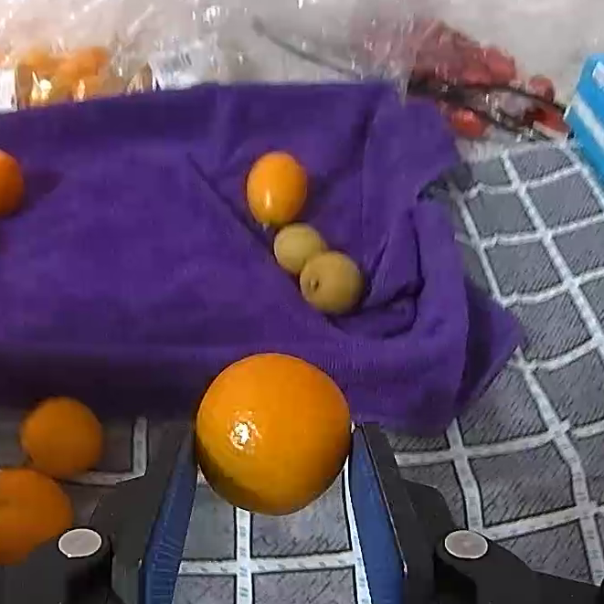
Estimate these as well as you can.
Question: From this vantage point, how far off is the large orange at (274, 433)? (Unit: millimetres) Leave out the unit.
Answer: 106

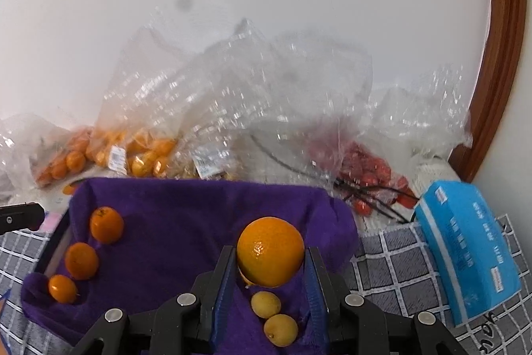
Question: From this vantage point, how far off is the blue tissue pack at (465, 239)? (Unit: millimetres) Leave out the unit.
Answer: 178

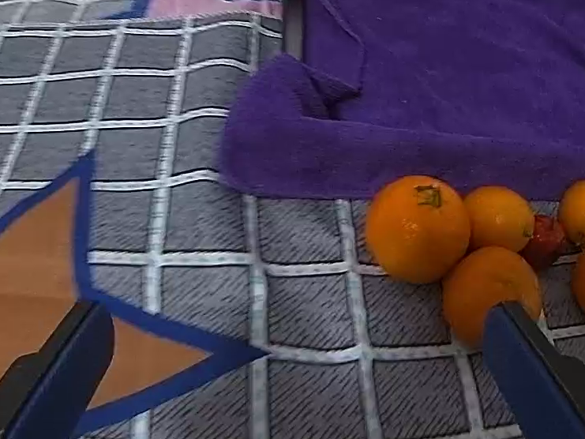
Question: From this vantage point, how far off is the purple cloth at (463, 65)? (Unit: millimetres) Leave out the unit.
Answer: 282

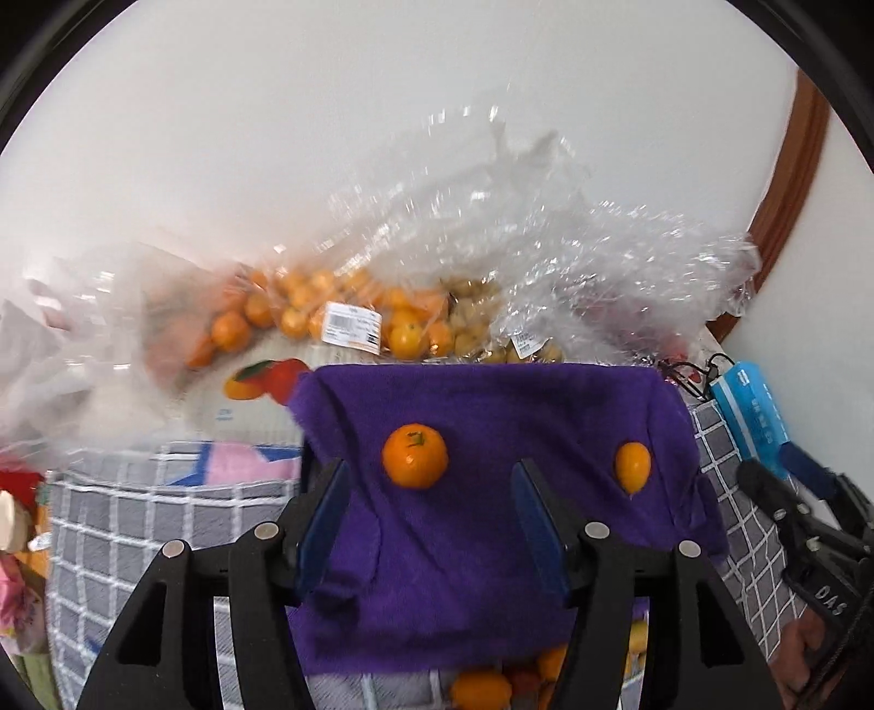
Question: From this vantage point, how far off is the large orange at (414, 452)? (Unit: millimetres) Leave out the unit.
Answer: 206

